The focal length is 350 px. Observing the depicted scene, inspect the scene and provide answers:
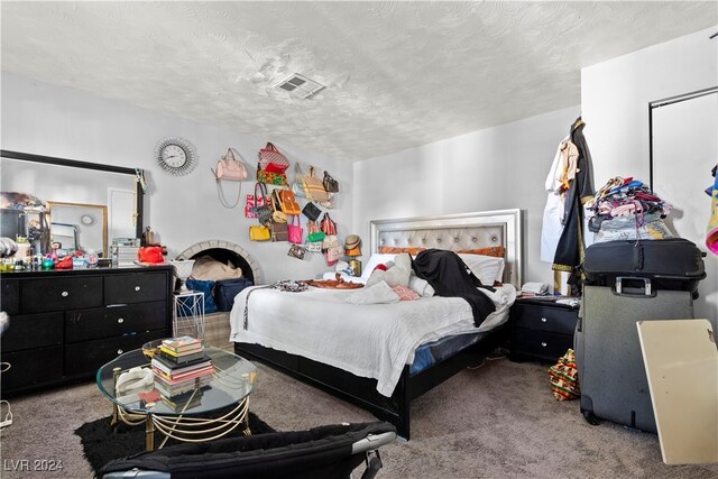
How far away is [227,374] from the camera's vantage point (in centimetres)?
190

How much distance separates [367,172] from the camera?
5336mm

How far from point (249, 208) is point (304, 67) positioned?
80.9 inches

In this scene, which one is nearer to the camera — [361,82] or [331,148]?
[361,82]

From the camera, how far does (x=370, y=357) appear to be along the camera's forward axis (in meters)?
2.04

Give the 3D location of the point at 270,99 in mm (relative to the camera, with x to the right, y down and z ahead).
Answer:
(-823, -1310, 3270)

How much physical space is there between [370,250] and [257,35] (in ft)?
11.0

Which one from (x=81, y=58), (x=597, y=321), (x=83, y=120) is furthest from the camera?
(x=83, y=120)

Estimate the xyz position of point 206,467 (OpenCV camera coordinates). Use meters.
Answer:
(-0.26, 0.40, 0.61)

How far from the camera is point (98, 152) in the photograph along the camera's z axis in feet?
10.7

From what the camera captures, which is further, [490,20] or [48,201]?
[48,201]

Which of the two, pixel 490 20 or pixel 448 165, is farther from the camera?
pixel 448 165

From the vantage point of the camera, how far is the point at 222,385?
5.78 ft

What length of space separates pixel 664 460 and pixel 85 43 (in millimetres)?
4156

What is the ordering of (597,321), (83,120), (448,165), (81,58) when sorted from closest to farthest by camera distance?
1. (597,321)
2. (81,58)
3. (83,120)
4. (448,165)

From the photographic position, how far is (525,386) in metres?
2.65

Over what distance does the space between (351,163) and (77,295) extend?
384 cm

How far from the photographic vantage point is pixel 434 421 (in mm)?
2119

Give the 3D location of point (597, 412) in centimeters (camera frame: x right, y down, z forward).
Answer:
(140, 101, 205)

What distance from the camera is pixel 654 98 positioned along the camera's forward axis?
2.43 meters

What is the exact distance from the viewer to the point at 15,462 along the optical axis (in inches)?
67.2

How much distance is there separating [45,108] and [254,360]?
2805mm

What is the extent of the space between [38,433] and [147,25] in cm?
250
